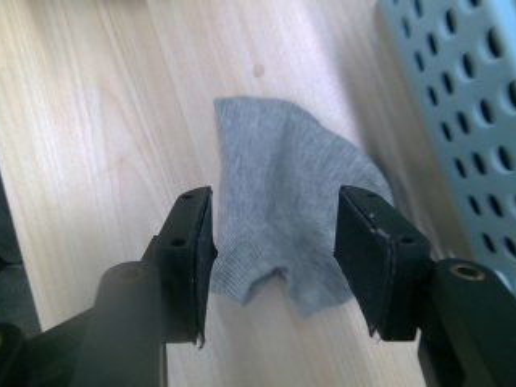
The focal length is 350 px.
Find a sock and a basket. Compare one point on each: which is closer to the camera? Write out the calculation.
Sock: pixel (282, 200), depth ≈ 16.2 cm
Basket: pixel (486, 105), depth ≈ 10.8 cm
Depths: 10.8 < 16.2
Closer: basket
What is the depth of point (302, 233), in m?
0.16
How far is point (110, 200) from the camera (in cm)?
18.1
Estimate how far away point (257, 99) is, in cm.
16.6
